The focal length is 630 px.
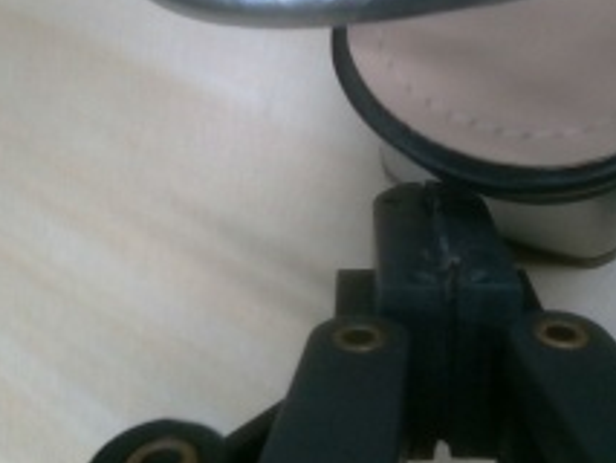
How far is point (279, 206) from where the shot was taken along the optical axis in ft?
0.47

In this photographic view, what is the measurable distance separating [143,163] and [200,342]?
0.05 metres

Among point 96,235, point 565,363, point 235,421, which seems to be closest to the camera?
point 565,363

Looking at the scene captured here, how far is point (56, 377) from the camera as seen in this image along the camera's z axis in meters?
0.15

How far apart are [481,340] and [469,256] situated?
1.1 centimetres

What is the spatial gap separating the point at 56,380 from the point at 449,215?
102mm

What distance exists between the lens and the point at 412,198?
9.8cm

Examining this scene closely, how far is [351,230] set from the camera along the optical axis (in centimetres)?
13.7

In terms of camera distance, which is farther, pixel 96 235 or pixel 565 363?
pixel 96 235

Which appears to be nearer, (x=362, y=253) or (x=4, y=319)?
(x=362, y=253)

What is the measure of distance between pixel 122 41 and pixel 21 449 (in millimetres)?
102

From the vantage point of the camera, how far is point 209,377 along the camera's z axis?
0.451 ft

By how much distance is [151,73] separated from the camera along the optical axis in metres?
0.17

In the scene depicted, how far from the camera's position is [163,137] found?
158mm

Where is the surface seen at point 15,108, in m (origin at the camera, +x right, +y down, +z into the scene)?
(-0.078, -0.034, 0.175)

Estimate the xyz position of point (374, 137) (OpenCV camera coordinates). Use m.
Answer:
(0.015, -0.021, 0.141)

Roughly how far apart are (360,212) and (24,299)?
0.08 m

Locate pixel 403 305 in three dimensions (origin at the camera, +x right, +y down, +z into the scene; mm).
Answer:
(12, 9, 77)

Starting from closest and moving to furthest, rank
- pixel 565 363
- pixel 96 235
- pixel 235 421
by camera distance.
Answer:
pixel 565 363
pixel 235 421
pixel 96 235

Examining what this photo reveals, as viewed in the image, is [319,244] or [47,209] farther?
[47,209]

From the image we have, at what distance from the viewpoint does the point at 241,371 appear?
0.14m

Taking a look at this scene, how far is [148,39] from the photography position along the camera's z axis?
169 millimetres
